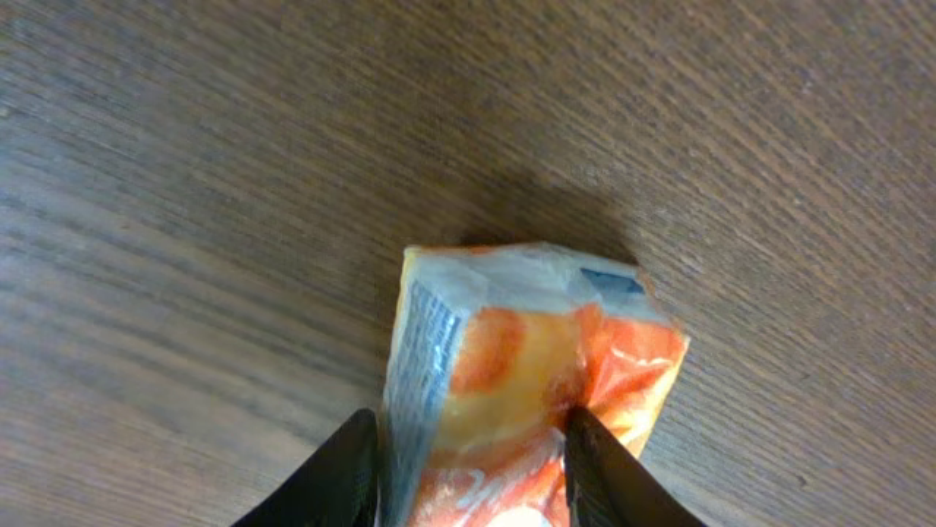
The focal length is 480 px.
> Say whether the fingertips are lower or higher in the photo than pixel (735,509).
Higher.
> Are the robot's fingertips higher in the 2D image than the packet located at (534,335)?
No.
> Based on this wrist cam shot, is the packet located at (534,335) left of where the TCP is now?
No.
